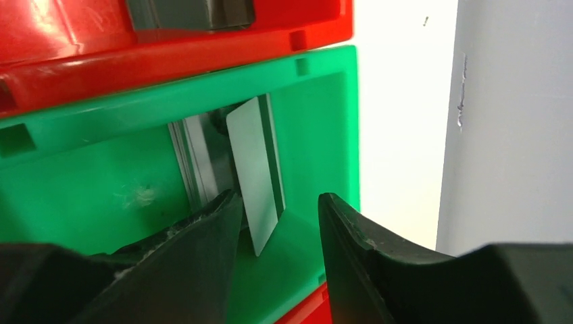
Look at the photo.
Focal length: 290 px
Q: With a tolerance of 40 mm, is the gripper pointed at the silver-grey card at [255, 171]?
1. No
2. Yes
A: 2
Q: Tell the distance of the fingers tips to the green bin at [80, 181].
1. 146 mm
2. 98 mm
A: 2
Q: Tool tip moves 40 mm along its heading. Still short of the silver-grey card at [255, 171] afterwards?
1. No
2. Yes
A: 1
